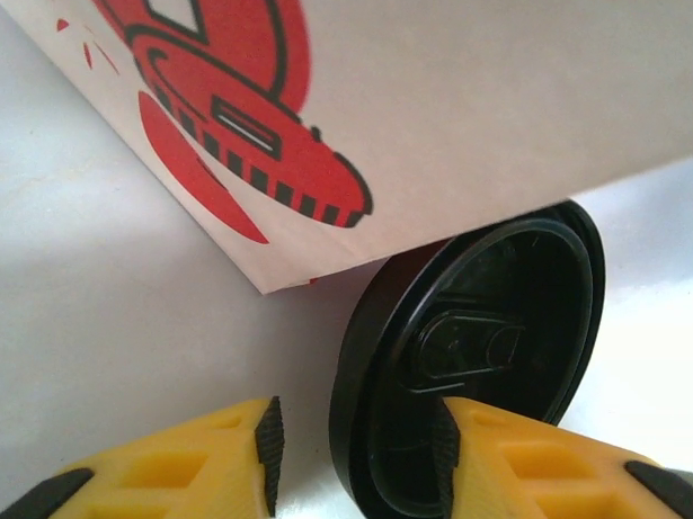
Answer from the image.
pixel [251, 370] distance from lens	0.114 m
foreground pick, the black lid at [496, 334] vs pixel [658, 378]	The black lid at [496, 334]
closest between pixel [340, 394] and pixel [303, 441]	Pixel [340, 394]
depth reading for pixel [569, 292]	0.120 m
